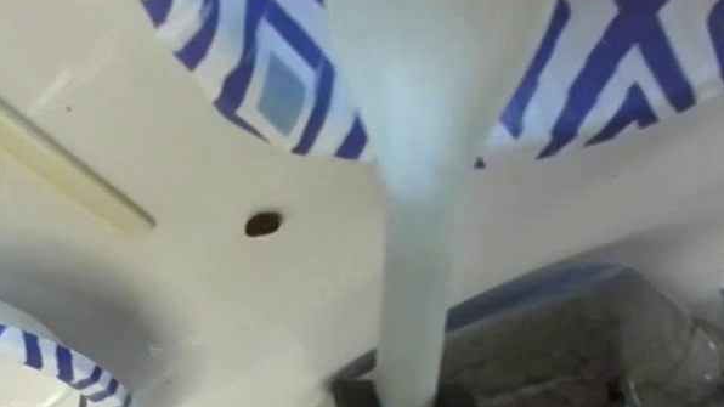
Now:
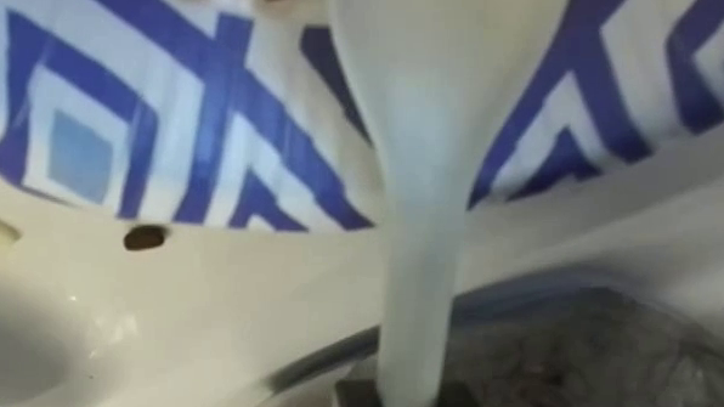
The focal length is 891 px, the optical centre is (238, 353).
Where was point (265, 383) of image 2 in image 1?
[323, 386]
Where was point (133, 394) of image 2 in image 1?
[200, 402]
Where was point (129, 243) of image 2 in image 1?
[249, 229]
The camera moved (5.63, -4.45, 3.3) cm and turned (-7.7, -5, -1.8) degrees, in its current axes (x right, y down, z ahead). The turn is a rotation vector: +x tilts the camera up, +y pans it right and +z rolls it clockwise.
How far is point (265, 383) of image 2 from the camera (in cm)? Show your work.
Same point in image 1: (323, 386)
Lens distortion: small
Without the rotation = (323, 386) rotated by (7.7, 5, 1.8) degrees = (404, 270)
Parallax in x = 404 − 265 = 139 px
Pixels from centre = 404 − 238 = 166 px
Depth = (focal length × move right − pixels from centre × move ahead) ÷ parallax = (891 × 5.63 − 166 × 3.3) ÷ 139 = (5016.33 − 547.8) ÷ 139 = 4468.53 ÷ 139 = 32.1 cm
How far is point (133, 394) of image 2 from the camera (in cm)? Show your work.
Same point in image 1: (200, 402)
Lens distortion: small
Without the rotation = (200, 402) rotated by (7.7, 5, 1.8) degrees = (278, 282)
Parallax in x = 278 − 133 = 145 px
Pixels from centre = 278 − 238 = 40 px
Depth = (focal length × move right − pixels from centre × move ahead) ÷ parallax = (891 × 5.63 − 40 × 3.3) ÷ 145 = (5016.33 − 132) ÷ 145 = 4884.33 ÷ 145 = 33.7 cm
